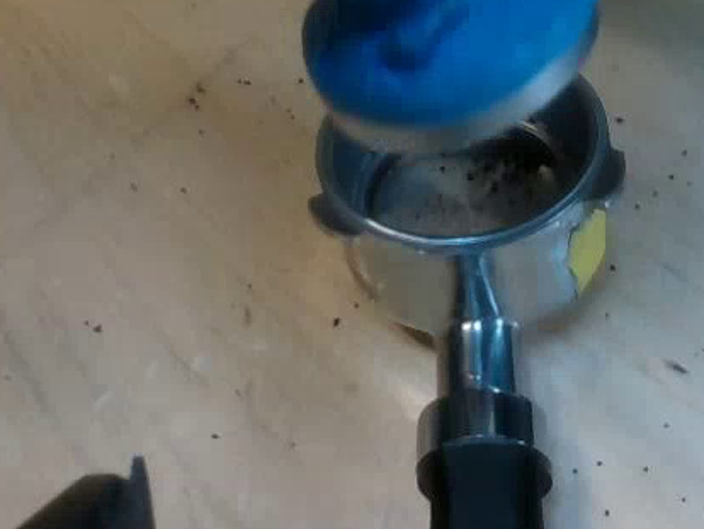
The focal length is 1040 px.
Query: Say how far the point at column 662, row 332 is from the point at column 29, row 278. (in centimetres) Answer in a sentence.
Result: The real-world distance between the point at column 662, row 332 and the point at column 29, row 278 is approximately 14.9 centimetres.
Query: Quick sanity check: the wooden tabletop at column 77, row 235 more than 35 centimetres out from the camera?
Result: Nope
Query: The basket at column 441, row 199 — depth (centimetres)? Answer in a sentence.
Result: The basket at column 441, row 199 lies at roughly 23.5 centimetres from the camera.
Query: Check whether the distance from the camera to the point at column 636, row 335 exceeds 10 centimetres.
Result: Yep
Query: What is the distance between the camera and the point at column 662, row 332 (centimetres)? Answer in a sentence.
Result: The camera sees the point at column 662, row 332 at a depth of 22.4 centimetres.
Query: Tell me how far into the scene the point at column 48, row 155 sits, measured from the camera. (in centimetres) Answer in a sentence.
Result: The distance from the camera to the point at column 48, row 155 is 27.9 centimetres.
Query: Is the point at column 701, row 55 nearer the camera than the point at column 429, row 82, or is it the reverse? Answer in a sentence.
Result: In the comparison between the point at column 701, row 55 and the point at column 429, row 82, the closer to the camera is the point at column 429, row 82.
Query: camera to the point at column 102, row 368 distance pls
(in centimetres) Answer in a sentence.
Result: The distance from the camera to the point at column 102, row 368 is 23.8 centimetres.
